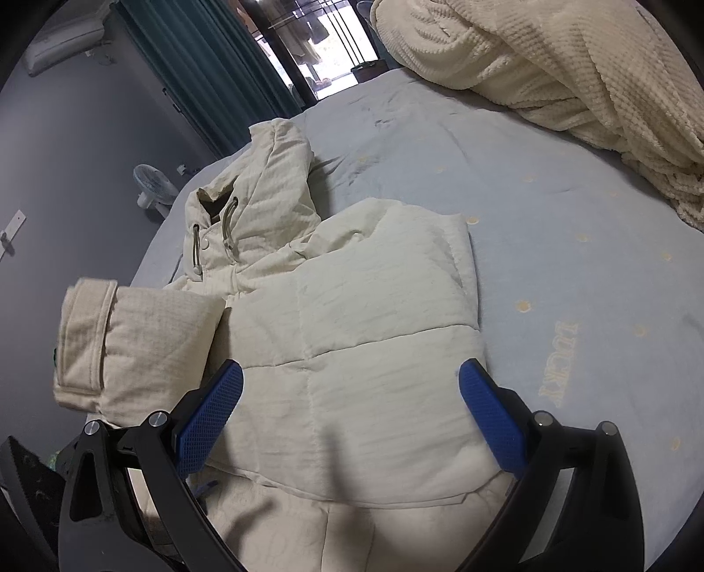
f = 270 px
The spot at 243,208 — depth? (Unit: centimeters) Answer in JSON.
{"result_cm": 31.1}

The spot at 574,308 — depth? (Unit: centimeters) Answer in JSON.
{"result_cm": 18.2}

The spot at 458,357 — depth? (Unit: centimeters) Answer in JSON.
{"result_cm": 15.7}

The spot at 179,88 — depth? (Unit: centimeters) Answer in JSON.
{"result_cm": 149.6}

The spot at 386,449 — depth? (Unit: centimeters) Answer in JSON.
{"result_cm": 13.8}

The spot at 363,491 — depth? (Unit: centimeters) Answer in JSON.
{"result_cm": 13.3}

